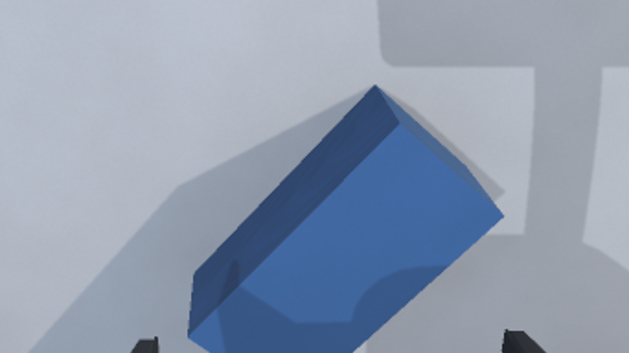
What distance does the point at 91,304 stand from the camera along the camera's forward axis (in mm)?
227

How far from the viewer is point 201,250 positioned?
8.80 inches

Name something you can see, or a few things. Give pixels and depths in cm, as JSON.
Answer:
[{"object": "block", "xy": [337, 249], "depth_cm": 18.9}]

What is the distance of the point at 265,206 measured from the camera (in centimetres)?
21.3

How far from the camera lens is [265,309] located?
0.194 metres

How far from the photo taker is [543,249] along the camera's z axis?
0.775 feet

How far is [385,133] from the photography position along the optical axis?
0.179m

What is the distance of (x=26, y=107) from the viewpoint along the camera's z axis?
0.199m
